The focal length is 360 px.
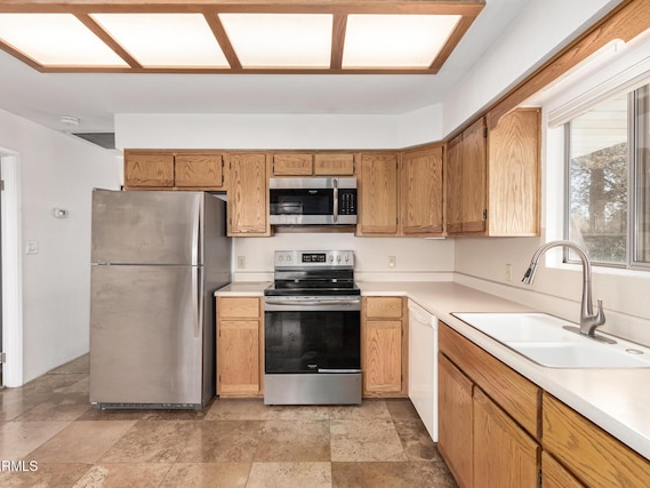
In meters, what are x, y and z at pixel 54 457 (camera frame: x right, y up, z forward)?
(-1.62, -1.28, 2.11)

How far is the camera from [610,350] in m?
1.37

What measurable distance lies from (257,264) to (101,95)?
1816 mm

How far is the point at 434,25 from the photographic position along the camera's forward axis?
1.80 metres

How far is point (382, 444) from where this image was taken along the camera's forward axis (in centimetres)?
225

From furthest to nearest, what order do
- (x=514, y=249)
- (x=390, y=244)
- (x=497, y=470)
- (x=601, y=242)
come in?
1. (x=390, y=244)
2. (x=514, y=249)
3. (x=601, y=242)
4. (x=497, y=470)

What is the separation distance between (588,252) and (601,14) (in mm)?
1117

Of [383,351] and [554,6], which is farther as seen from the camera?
[383,351]

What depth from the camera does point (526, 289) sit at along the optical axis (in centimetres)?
219

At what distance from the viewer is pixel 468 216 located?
2418 millimetres

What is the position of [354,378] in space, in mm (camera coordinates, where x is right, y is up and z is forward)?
(227, -1034, 2728)

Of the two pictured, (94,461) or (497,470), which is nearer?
(497,470)

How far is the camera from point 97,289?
2654 millimetres

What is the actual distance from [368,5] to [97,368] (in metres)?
2.96

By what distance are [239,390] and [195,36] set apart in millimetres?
2452

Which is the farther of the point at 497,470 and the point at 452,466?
the point at 452,466

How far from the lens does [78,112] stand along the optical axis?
298 centimetres

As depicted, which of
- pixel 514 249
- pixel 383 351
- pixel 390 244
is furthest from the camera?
pixel 390 244

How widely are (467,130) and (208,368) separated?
2582 mm

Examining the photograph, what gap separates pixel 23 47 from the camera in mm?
1986

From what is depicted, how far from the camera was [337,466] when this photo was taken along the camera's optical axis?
2035 millimetres

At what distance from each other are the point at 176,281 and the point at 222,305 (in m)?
0.40

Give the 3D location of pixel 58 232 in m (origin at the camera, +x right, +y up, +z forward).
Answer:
(-2.67, 0.11, 3.55)
